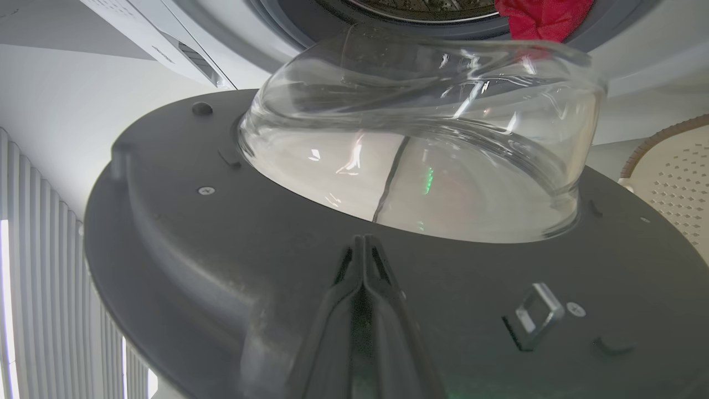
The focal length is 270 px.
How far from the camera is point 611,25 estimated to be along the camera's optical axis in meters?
0.230

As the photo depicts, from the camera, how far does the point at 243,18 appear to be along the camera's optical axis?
0.928 feet

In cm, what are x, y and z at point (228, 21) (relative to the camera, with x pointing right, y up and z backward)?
(-13.4, 21.8, -28.8)

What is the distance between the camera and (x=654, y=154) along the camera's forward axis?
1.566ft

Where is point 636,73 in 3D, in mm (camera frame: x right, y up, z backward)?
(310, 163, -276)

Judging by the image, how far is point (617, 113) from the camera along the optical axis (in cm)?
35.8

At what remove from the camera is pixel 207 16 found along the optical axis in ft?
0.922

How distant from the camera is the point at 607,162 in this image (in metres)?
0.578

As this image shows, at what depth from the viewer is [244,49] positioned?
1.098 ft

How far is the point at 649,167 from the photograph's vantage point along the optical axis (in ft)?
1.592

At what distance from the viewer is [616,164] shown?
55.2 cm
